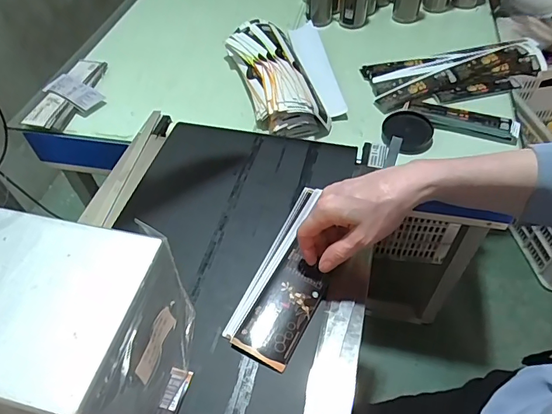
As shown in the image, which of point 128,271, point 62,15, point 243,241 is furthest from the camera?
point 62,15

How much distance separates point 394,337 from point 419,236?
0.292 metres

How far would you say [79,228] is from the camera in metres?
0.237

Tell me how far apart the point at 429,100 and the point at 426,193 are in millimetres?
492

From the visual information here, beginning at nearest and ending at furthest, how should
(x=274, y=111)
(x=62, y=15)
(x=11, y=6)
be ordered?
(x=274, y=111)
(x=11, y=6)
(x=62, y=15)

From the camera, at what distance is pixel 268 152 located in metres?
0.638

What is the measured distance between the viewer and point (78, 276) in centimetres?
21.8

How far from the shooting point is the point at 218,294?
1.622 feet

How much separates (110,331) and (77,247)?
0.058 meters

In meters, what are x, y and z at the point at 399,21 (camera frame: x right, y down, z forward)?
(0.308, -0.462, 1.051)

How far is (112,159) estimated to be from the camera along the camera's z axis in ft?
2.764

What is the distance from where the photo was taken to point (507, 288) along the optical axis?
120.0 centimetres

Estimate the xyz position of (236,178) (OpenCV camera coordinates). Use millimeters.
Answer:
(-56, -41, 605)

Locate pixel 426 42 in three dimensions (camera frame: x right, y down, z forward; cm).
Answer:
(39.4, -43.1, 110.7)

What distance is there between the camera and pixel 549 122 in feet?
4.805

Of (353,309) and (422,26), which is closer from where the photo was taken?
(353,309)

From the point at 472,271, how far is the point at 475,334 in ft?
0.613

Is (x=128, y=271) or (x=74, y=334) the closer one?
(x=74, y=334)

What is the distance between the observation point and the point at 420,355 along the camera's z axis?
1.106m

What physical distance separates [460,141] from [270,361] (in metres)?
0.567

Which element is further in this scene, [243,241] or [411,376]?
[411,376]

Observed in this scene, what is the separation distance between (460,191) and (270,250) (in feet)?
0.768

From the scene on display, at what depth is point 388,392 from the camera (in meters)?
1.061
